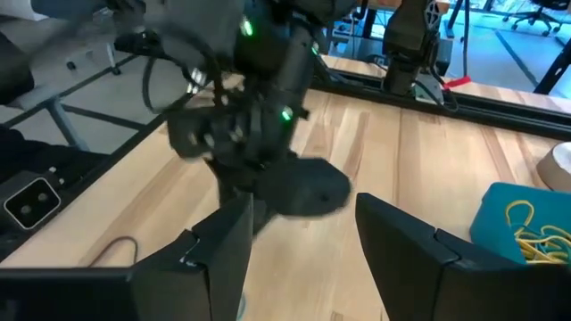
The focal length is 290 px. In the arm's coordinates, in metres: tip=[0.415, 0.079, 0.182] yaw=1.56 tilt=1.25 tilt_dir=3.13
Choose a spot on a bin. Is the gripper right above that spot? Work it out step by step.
Bin: pixel (527, 218)
Going straight down, the gripper lands: below the picture
Error right in the picture ≈ 0.266 m
Error up in the picture ≈ 0.137 m
Picture right, in the arm's axes = (cos(yaw), sin(yaw)) = (cos(1.56), sin(1.56)) = (0.011, 1.000)
Picture up, in the arm's axes = (-sin(yaw), cos(yaw)) = (-1.000, 0.011)
Move = error right · picture right + error up · picture up = 0.266 · (0.011, 1.000) + 0.137 · (-1.000, 0.011) = (-0.134, 0.268) m
Target = tip + move = (0.415, 0.079) + (-0.134, 0.268) = (0.281, 0.347) m
Distance to move = √((-0.134)² + 0.268²) = 0.300 m
Lined up (within 0.02 m)? 0.300 ≥ 0.02, so no
